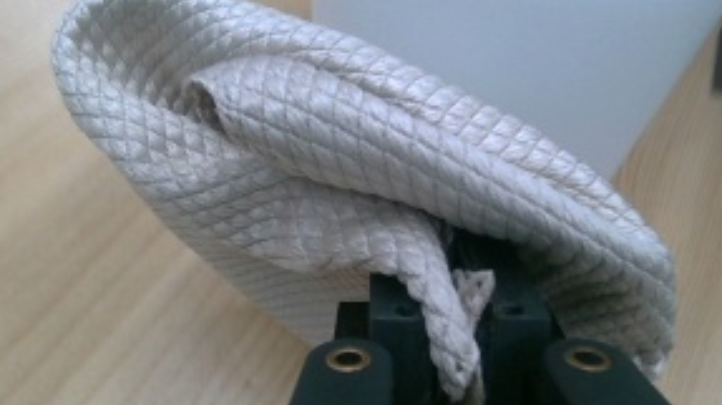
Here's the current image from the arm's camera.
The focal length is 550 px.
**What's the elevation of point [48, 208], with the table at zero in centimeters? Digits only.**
0.0

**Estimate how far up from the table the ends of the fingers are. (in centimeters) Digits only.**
6.1

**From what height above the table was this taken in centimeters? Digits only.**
16.0

